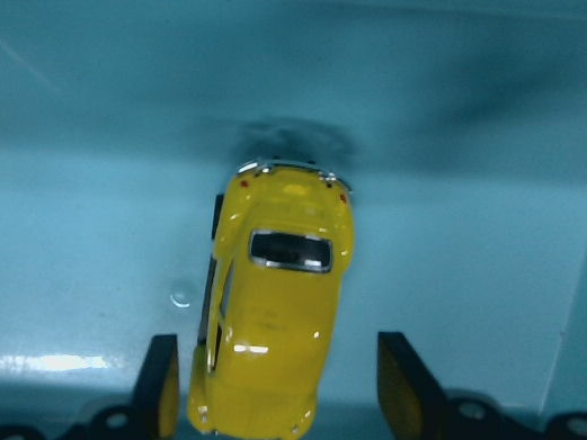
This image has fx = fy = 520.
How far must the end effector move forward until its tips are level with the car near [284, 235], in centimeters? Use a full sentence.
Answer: Only counting the approach direction, the car near [284, 235] is forward of the fingertip plane by 0.6 cm.
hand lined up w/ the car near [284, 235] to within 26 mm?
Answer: no
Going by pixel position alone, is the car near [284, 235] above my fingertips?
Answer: Yes.
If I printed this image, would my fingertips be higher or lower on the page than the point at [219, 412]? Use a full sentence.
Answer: In the image, the fingertips appear higher than the point at [219, 412].
